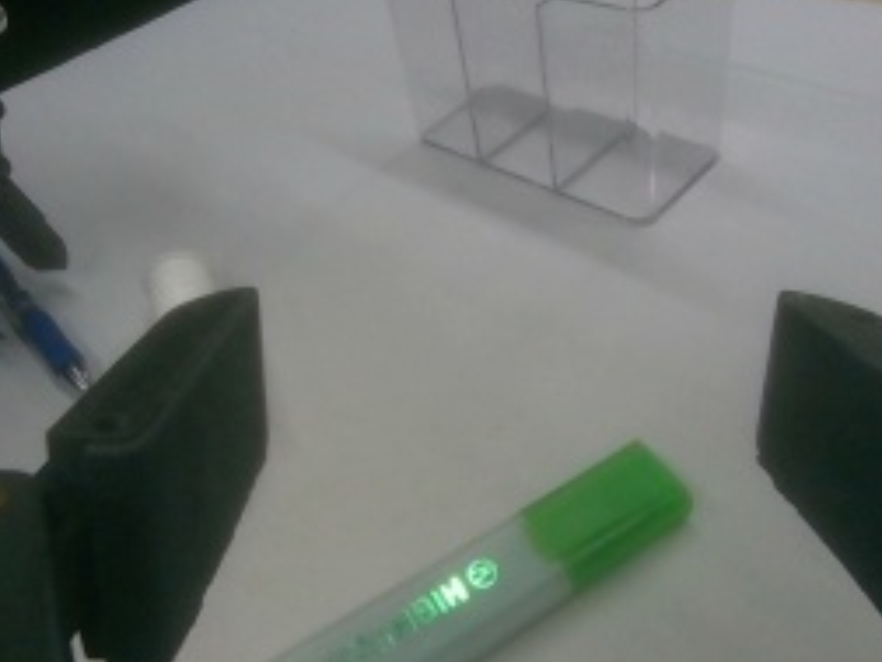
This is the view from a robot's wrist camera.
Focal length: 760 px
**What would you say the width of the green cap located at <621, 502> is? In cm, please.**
Approximately 2 centimeters.

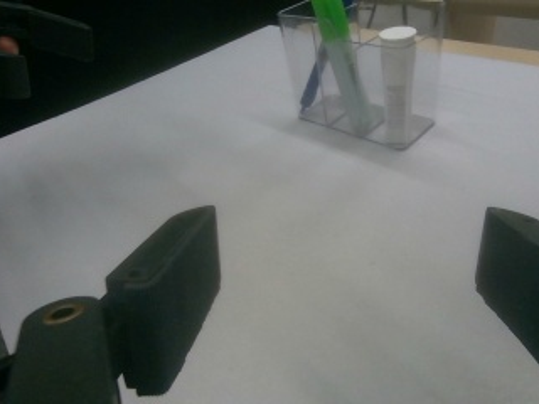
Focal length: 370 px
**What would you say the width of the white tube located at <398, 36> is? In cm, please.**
Approximately 2 centimeters.

